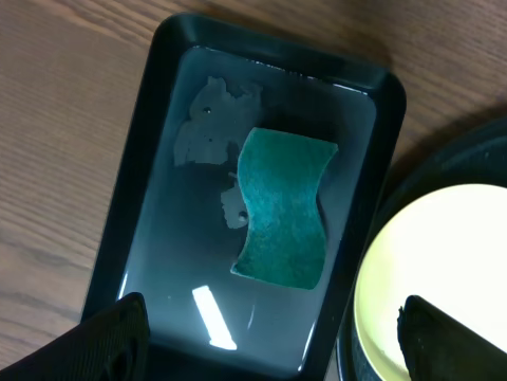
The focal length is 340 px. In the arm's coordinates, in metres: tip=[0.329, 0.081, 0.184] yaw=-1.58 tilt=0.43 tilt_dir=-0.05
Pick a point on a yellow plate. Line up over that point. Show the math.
Yellow plate: at (474, 249)
Where the gripper would land: (267, 230)
Offset right in the image ≈ 0.173 m
Offset up in the image ≈ -0.018 m
Image right, in the arm's axes = (cos(yaw), sin(yaw)) = (cos(-1.58), sin(-1.58)) = (-0.009, -1.000)
Image up, in the arm's axes = (-sin(yaw), cos(yaw)) = (1.000, -0.009)
Move = offset right × image right + offset up × image up = 0.173 × (-0.009, -1.000) + (-0.018) × (1.000, -0.009) = (-0.020, -0.173) m
Goal = tip + move = (0.329, 0.081) + (-0.020, -0.173) = (0.309, -0.092) m
Distance to move = √((-0.020)² + (-0.173)²) = 0.174 m
Lined up before moving (within 0.02 m)? 0.174 ≥ 0.02, so no
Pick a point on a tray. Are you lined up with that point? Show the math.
Tray: at (294, 89)
Where the gripper would land: (267, 230)
Offset right in the image ≈ 0.021 m
Offset up in the image ≈ 0.112 m
Image right, in the arm's axes = (cos(yaw), sin(yaw)) = (cos(-1.58), sin(-1.58)) = (-0.009, -1.000)
Image up, in the arm's axes = (-sin(yaw), cos(yaw)) = (1.000, -0.009)
Move = offset right × image right + offset up × image up = 0.021 × (-0.009, -1.000) + 0.112 × (1.000, -0.009) = (0.112, -0.022) m
Goal = tip + move = (0.329, 0.081) + (0.112, -0.022) = (0.441, 0.059) m
Distance to move = √(0.112² + (-0.022)²) = 0.114 m
Lined up (within 0.02 m)? 0.114 ≥ 0.02, so no
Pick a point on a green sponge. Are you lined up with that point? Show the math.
Green sponge: at (284, 159)
Where the gripper would land: (267, 230)
Offset right in the image ≈ 0.013 m
Offset up in the image ≈ 0.053 m
Image right, in the arm's axes = (cos(yaw), sin(yaw)) = (cos(-1.58), sin(-1.58)) = (-0.009, -1.000)
Image up, in the arm's axes = (-sin(yaw), cos(yaw)) = (1.000, -0.009)
Move = offset right × image right + offset up × image up = 0.013 × (-0.009, -1.000) + 0.053 × (1.000, -0.009) = (0.053, -0.013) m
Goal = tip + move = (0.329, 0.081) + (0.053, -0.013) = (0.382, 0.068) m
Distance to move = √(0.053² + (-0.013)²) = 0.055 m
Lined up (within 0.02 m)? 0.055 ≥ 0.02, so no
